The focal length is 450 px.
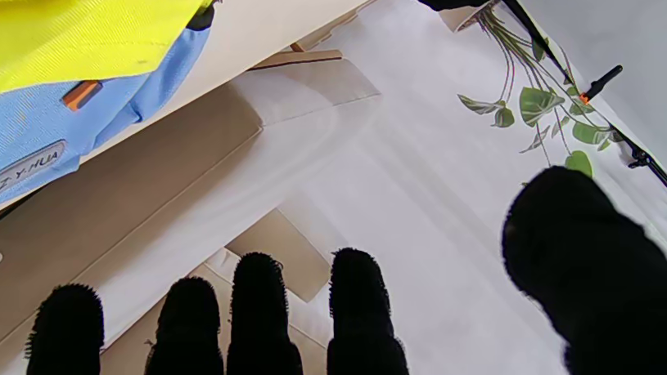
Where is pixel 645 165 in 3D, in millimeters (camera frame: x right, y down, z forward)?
(653, -47, 1006)

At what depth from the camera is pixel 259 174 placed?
0.58 m

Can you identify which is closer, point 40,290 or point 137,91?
point 137,91

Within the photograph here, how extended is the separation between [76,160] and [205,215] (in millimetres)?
238

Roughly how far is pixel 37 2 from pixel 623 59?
3.575ft

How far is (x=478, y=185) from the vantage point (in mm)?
785

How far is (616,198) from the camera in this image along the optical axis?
94.0 cm

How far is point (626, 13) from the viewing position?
923 mm

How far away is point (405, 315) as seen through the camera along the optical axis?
0.59m

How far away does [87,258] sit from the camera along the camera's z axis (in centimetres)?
46.8

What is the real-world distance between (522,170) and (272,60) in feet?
1.65

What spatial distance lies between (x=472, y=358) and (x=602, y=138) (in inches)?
24.72

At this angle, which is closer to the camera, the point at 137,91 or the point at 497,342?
the point at 137,91

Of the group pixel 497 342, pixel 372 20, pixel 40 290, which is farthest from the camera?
pixel 372 20

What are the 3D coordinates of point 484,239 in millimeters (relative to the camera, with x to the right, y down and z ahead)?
(234, 82, 727)

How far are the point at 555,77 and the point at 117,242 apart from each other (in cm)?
93.8

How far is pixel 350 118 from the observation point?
2.334 ft

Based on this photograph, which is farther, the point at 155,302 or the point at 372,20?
the point at 372,20

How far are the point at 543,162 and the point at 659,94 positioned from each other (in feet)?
0.96

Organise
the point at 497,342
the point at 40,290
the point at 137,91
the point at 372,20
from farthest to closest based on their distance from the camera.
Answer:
1. the point at 372,20
2. the point at 497,342
3. the point at 40,290
4. the point at 137,91

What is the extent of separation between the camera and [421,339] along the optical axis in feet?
1.94

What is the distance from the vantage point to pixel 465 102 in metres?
0.88

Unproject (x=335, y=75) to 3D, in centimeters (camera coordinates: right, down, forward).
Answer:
(0.2, -18.8, 75.3)
